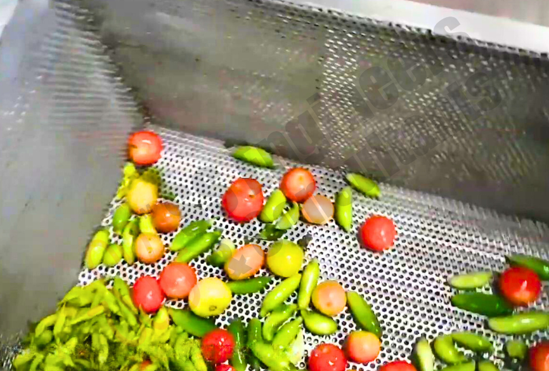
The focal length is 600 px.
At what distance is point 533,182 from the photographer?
0.90 meters

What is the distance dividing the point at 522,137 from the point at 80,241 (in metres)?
0.70

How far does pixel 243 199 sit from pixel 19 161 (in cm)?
34

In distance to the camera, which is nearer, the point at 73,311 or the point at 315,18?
the point at 315,18

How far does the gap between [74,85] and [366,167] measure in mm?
481

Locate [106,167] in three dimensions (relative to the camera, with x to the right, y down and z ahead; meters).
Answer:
(-0.28, -0.03, 1.02)

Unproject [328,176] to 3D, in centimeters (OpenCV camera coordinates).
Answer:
(9, -2, 104)

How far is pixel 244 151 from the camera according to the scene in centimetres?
102

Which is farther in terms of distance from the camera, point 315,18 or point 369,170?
point 369,170

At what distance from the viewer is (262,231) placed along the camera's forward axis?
3.26 ft

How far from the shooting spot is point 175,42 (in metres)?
0.87

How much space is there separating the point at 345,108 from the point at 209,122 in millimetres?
256

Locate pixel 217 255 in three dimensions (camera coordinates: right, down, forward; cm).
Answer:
(-9, 11, 95)

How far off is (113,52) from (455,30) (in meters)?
0.51

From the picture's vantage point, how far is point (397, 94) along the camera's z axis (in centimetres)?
84

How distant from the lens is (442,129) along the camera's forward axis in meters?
0.86

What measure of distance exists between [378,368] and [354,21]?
51 cm

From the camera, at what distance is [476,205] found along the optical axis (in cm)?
100

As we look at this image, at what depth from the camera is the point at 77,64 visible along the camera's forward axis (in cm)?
89

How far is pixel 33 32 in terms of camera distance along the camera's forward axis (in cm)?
79
